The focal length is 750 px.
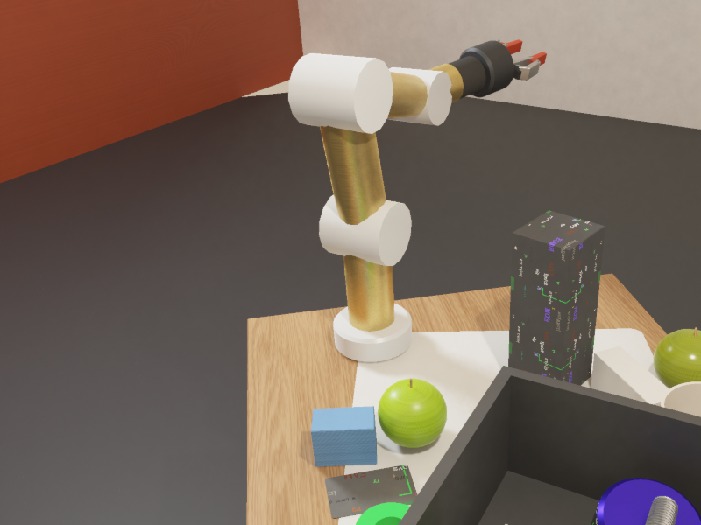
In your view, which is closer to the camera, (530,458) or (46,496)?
(530,458)

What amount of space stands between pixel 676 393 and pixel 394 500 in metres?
0.29

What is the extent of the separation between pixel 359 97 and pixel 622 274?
2077 millimetres

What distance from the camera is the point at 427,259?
9.181 ft

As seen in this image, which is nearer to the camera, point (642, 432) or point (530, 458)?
point (642, 432)

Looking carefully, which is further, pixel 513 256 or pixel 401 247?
pixel 401 247

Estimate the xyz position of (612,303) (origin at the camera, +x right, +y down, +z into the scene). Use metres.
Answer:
(0.352, 0.055, 1.012)

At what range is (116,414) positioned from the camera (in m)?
2.12

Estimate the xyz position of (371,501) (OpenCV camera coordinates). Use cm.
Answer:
(2.0, 23.2, 73.0)

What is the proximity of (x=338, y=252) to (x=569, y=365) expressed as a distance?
0.29 meters

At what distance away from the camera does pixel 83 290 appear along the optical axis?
2.78 meters

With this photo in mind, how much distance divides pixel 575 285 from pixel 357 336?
0.906 ft

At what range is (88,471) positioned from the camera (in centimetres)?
192.6

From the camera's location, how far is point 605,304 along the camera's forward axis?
1012mm

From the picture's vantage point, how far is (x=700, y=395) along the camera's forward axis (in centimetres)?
72.3

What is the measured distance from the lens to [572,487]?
2.353ft

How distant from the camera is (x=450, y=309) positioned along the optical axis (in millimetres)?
1029
